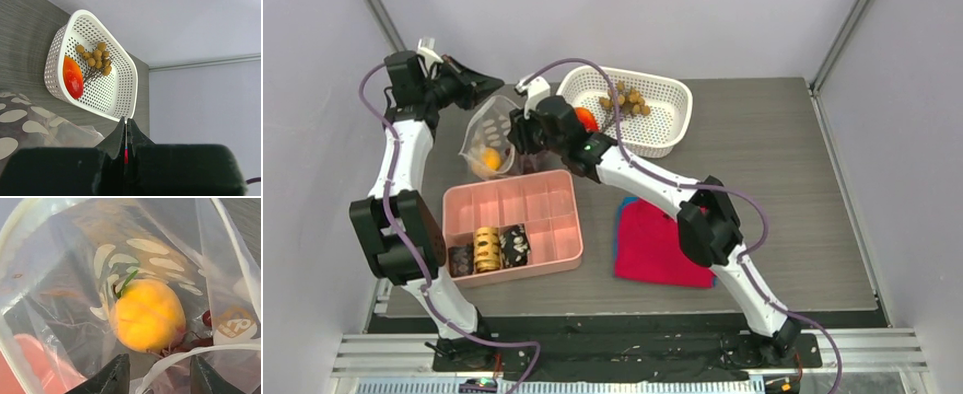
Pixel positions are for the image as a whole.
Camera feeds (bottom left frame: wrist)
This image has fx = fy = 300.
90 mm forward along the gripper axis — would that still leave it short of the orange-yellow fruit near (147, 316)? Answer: yes
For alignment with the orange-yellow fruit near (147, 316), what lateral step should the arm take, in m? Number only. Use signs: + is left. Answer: 0.013
